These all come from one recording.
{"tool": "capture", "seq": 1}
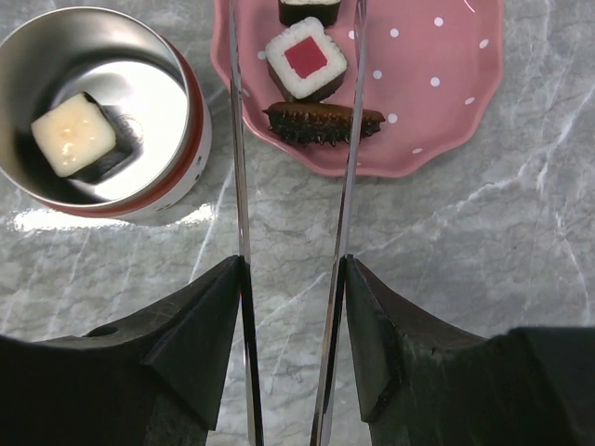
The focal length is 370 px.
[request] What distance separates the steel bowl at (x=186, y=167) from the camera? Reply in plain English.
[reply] Depth: 20.7 cm.
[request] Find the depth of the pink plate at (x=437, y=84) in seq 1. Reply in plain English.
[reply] Somewhere near 25.4 cm.
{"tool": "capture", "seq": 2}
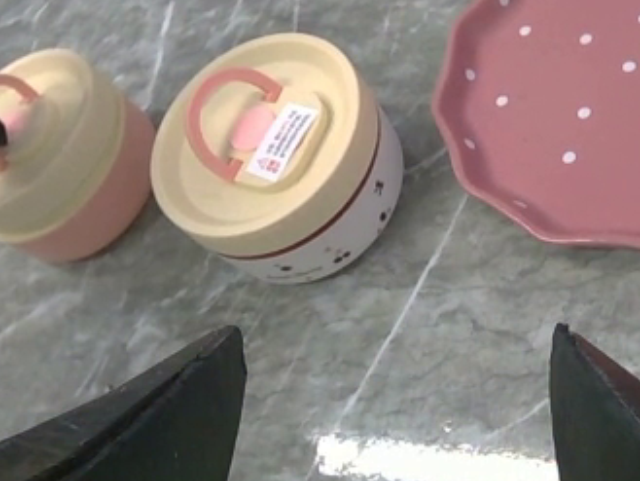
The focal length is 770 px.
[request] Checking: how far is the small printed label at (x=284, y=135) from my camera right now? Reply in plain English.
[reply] Maybe 36.5 cm.
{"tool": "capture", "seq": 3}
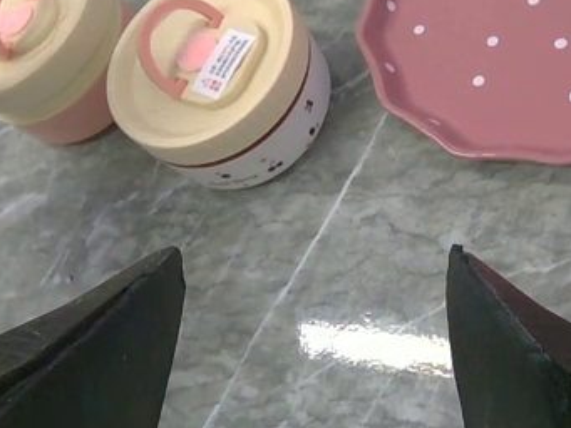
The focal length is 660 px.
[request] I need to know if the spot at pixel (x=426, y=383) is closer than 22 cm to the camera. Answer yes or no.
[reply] No.
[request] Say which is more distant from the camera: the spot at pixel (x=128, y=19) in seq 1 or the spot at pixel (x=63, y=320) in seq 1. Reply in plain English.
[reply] The spot at pixel (x=63, y=320) in seq 1 is more distant.
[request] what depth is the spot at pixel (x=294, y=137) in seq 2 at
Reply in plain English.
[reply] Looks like 36.2 cm.
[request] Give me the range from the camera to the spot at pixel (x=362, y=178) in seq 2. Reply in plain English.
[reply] Roughly 35.8 cm from the viewpoint.
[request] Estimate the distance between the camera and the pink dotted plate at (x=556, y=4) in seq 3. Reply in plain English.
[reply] 33.6 cm, roughly.
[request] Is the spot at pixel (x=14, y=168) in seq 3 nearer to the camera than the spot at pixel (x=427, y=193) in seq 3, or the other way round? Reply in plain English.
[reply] The spot at pixel (x=427, y=193) in seq 3 is nearer the lens.
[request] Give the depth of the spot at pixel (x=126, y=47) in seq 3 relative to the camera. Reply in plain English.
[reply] Close to 38.4 cm.
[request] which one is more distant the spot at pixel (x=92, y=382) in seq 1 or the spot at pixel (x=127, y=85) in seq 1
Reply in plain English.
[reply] The spot at pixel (x=127, y=85) in seq 1 sits farther back.
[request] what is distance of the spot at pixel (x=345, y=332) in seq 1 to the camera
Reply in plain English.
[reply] It's about 25.0 cm away.
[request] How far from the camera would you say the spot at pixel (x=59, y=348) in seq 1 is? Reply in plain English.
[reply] 4.3 cm or so.
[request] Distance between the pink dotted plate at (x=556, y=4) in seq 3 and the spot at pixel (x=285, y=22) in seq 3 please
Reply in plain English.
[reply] Best guess: 14.5 cm.
